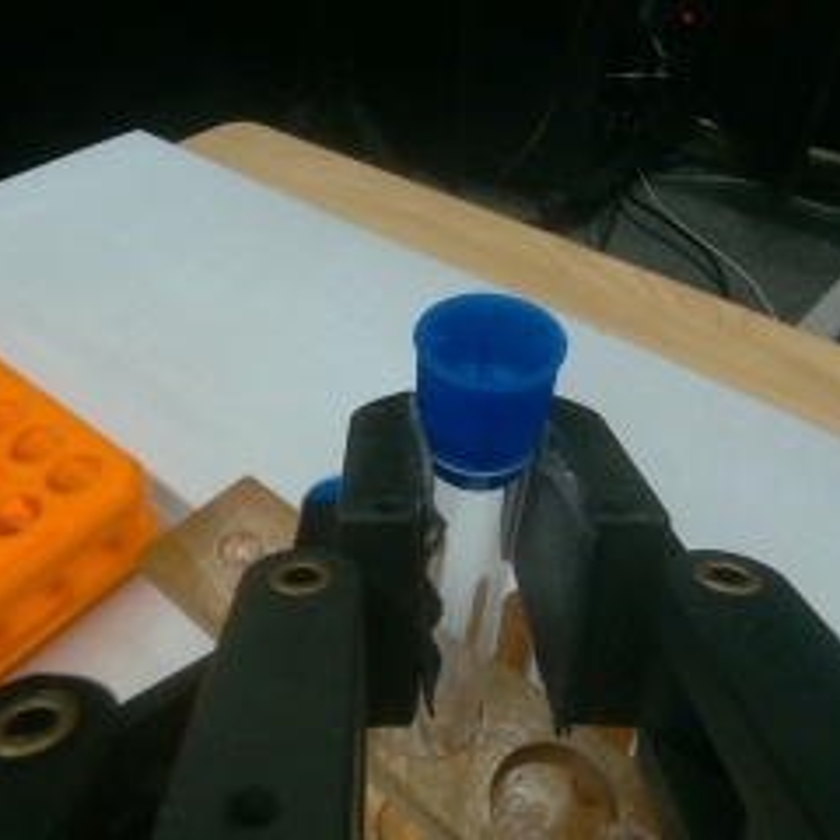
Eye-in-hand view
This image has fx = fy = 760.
**Would the blue cap at 491,341 make it through a 3 cm-wide passage? (yes/no)**
yes

